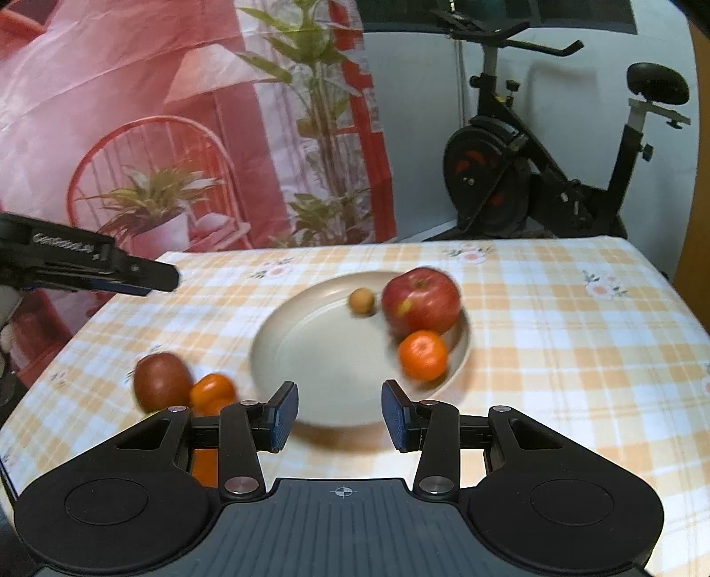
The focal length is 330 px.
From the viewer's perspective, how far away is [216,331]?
37.8cm

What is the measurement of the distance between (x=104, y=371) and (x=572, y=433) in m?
0.507

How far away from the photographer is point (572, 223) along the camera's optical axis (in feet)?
2.967

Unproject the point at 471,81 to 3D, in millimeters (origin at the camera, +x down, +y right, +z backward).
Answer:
(-869, 499, -963)

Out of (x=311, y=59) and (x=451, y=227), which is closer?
(x=311, y=59)

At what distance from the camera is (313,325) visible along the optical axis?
33.9cm

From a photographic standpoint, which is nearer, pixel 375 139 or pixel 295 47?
pixel 295 47

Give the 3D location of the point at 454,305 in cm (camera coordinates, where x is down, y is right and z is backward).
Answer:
(-0.4, 9.2, -25.8)

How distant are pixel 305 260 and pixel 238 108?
1.592 feet

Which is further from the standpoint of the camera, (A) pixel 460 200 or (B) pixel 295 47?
(A) pixel 460 200

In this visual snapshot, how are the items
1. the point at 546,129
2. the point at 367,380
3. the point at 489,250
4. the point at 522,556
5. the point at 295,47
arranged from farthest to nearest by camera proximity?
the point at 546,129 → the point at 295,47 → the point at 489,250 → the point at 367,380 → the point at 522,556

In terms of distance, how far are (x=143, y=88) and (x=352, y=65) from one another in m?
0.580

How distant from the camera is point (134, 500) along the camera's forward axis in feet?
0.146

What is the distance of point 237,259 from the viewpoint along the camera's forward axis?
0.538m

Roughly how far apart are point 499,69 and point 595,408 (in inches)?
59.76

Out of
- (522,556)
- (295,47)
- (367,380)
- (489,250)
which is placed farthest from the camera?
(295,47)

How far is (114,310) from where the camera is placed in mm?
494

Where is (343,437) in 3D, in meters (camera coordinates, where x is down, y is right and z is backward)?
(0.094, 0.002, -0.233)

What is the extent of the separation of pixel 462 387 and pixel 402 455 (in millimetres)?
75

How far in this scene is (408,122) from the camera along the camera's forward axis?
1.262 m

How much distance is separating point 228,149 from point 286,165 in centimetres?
16.7

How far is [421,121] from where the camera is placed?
128.5 cm

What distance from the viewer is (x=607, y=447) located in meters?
0.161
